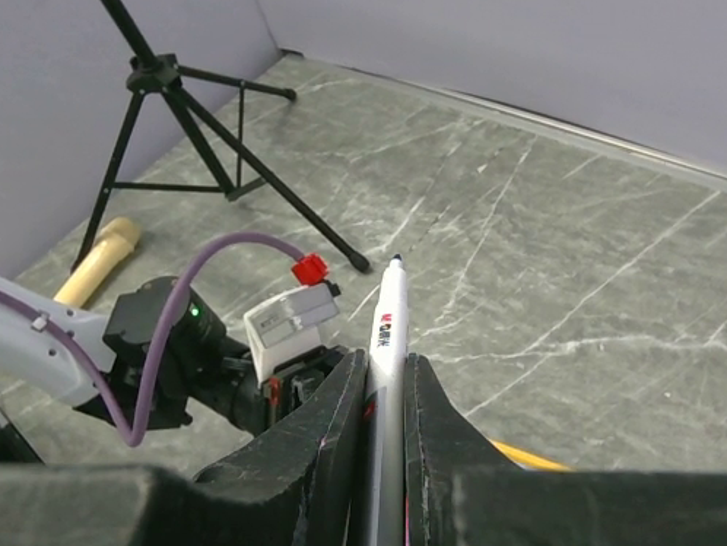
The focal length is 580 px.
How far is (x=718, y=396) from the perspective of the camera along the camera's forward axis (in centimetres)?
50.2

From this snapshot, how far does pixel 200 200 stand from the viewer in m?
0.887

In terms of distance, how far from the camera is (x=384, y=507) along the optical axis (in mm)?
97

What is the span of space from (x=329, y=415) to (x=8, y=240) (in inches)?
37.87

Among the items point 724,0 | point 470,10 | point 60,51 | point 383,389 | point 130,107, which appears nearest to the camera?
point 383,389

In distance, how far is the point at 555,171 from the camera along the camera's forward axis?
730mm

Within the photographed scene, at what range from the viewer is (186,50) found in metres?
0.998

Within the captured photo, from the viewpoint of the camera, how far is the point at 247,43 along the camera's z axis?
1079mm

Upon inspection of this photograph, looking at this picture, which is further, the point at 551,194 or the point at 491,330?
the point at 551,194

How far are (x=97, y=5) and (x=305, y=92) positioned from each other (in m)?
0.323

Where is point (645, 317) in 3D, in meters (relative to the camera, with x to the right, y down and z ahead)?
(0.292, 0.046, 0.571)

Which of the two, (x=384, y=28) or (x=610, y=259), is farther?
(x=384, y=28)

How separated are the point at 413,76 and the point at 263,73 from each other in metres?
0.300

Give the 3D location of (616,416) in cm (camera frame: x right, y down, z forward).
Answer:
(23.8, 13.5, 51.7)

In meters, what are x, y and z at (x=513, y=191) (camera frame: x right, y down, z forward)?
(0.192, -0.104, 0.728)

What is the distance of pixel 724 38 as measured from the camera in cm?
55.9

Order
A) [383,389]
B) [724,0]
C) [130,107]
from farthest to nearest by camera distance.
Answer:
[130,107] > [724,0] > [383,389]

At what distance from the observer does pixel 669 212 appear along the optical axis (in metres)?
0.643

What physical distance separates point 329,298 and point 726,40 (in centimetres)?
49.8

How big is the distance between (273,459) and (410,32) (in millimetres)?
880

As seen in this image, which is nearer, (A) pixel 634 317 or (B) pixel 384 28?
(A) pixel 634 317

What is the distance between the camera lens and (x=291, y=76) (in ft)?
3.405

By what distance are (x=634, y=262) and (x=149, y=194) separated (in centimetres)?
71.6
